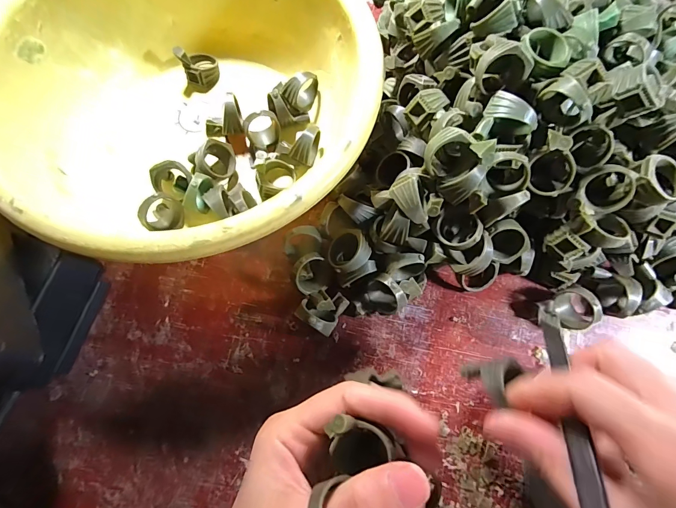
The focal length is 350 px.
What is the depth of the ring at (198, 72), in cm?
26.8
